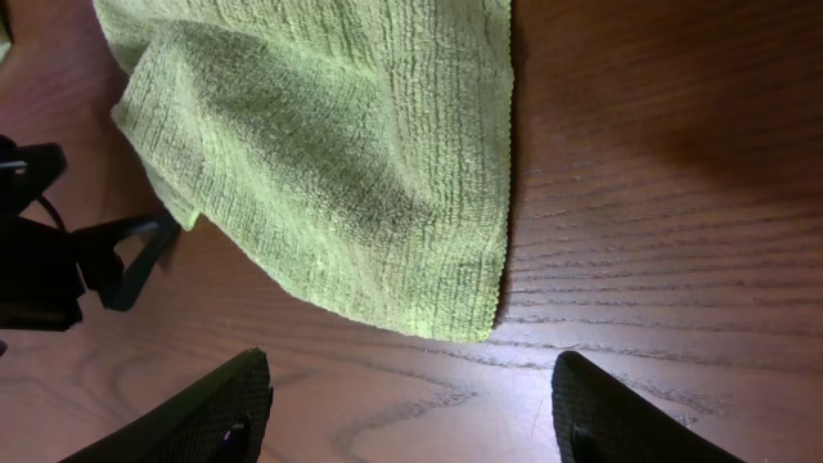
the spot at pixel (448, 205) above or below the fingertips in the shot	Above
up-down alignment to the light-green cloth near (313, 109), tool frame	Up by 4.0 centimetres
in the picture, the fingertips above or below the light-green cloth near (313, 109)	Below
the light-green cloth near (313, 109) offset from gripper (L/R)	Left by 4.6 centimetres
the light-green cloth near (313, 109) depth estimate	20.1 centimetres
